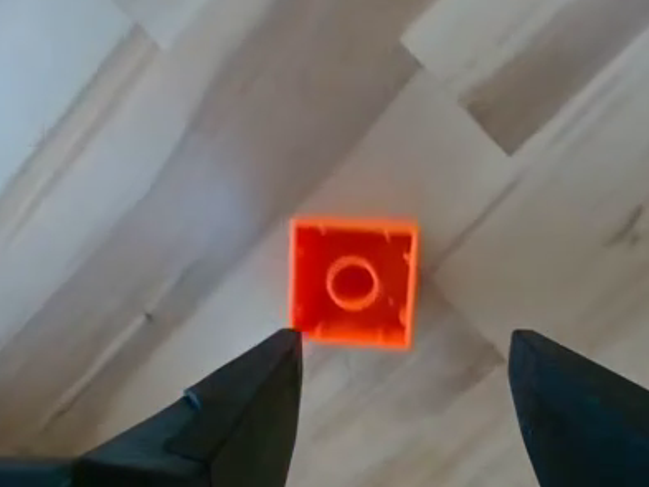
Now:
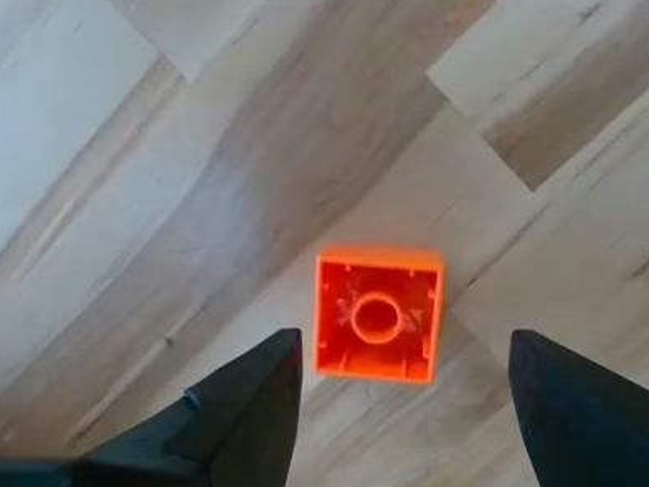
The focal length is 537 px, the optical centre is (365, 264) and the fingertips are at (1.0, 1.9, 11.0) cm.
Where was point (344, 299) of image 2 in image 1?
[320, 265]
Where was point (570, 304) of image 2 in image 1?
[550, 270]
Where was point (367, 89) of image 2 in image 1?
[341, 56]
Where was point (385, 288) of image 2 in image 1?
[361, 252]
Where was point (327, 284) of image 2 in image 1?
[302, 250]
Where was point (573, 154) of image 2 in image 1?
[550, 118]
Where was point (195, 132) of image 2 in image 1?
[170, 103]
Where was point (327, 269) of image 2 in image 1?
[302, 235]
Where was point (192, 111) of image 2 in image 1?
[166, 80]
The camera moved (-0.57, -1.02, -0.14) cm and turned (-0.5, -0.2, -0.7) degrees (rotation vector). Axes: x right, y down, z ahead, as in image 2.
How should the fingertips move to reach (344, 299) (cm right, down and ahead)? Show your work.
Match in image 1: (320, 265)
Lens distortion: small
Corrected for the turn = (320, 265) rotated by (0.5, 0.2, 0.7) degrees = (322, 260)
Shift in y = 260 - 299 = -39 px
Pixels from centre = 260 - 264 = -4 px
Depth = (focal length · move down - pixels from centre · move ahead) / shift = (537 · (-1.02) - (-4) · (-0.14)) / (-39) = (-547.74 - 0.56) / (-39) = -548.3 / (-39) = 14.1 cm
Right of the camera = (x - centre x) · depth / focal length = (344 - 365) · 14.1 / 537 = -0.6 cm
Down from the camera = (y - centre y) · depth / focal length = (299 - 264) · 14.1 / 537 = 0.9 cm
From the fingertips = (right, down, depth) - fingertips = (-0.6, 0.9, 14.1) - (1.0, 1.9, 11.0) = (-1.6, -1.0, 3.1) cm
Between the fingers? no
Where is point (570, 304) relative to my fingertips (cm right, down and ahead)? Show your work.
Match in image 1: (550, 270)
Lens distortion: small
Corrected for the turn = (550, 270) rotated by (0.5, 0.2, 0.7) degrees = (552, 268)
Shift in y = 268 - 304 = -36 px
Pixels from centre = 268 - 264 = 4 px
Depth = (focal length · move down - pixels from centre · move ahead) / shift = (537 · (-1.02) - 4 · (-0.14)) / (-36) = (-547.74 - (-0.56)) / (-36) = -547.18 / (-36) = 15.2 cm
Right of the camera = (x - centre x) · depth / focal length = (570 - 365) · 15.2 / 537 = 5.8 cm
Down from the camera = (y - centre y) · depth / focal length = (304 - 264) · 15.2 / 537 = 1.1 cm
From the fingertips = (right, down, depth) - fingertips = (5.8, 1.1, 15.2) - (1.0, 1.9, 11.0) = (4.8, -0.8, 4.2) cm
Between the fingers? no
